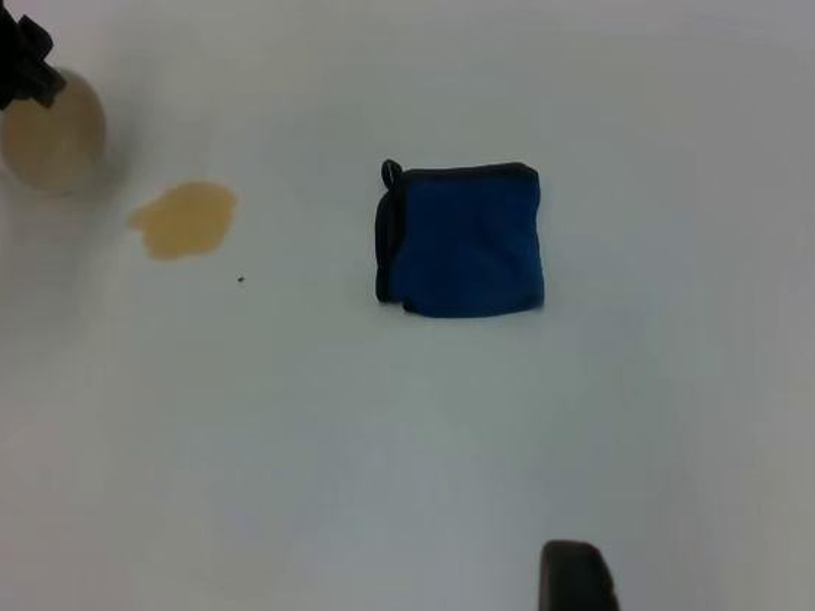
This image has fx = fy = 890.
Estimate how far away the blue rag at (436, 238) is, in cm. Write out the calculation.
True span ≈ 10.8 cm
Edges: (375, 238), (537, 238)
Span in the image = 537 - 375 = 162 px
Depth = focal length × true span / span in the image = 890 × 10.8 / 162 = 59.3 cm
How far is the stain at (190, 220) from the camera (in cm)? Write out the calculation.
True span ≈ 7.3 cm
Edges: (146, 248), (232, 194)
Span in the image = √((232 - 146)² + (248 - 194)²) = 102 px
Depth = focal length × true span / span in the image = 890 × 7.3 / 102 = 63.7 cm
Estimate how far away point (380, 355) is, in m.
0.568
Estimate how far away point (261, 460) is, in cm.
53.6
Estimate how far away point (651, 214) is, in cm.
61.0
